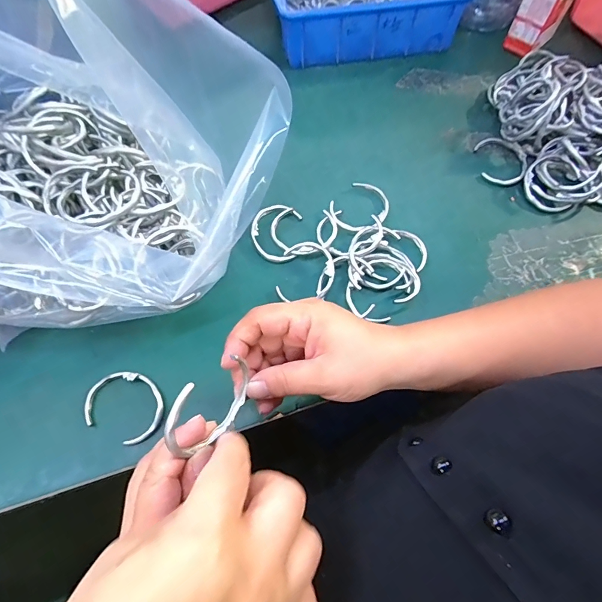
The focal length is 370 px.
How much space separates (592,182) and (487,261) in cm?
15.2

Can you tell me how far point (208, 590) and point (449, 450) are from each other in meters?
0.15

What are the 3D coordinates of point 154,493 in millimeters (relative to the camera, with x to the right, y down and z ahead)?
(-75, 98, 191)

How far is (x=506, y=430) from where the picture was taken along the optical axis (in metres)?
0.20

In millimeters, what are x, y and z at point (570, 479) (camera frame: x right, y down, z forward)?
(119, 79, 166)

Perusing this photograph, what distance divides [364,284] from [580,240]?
0.764 ft

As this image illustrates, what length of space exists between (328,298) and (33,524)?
3.453ft

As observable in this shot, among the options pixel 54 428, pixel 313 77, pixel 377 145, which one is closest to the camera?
pixel 54 428

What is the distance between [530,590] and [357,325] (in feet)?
0.49

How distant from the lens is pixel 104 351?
0.34m

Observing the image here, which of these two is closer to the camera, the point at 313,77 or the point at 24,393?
the point at 24,393

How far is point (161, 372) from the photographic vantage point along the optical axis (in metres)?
0.34

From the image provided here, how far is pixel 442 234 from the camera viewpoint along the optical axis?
39.2cm

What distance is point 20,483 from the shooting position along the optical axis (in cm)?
29.8

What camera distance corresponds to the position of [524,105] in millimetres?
445

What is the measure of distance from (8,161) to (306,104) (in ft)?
1.08

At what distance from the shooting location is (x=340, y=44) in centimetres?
47.4

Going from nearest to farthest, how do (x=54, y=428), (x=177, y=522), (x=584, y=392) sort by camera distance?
1. (x=177, y=522)
2. (x=584, y=392)
3. (x=54, y=428)

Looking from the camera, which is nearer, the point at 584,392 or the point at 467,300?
the point at 584,392

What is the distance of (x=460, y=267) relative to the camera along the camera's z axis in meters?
0.38

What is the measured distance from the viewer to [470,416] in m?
0.23

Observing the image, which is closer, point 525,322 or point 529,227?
point 525,322

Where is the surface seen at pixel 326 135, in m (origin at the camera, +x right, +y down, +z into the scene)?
(0.031, -0.202, 0.456)
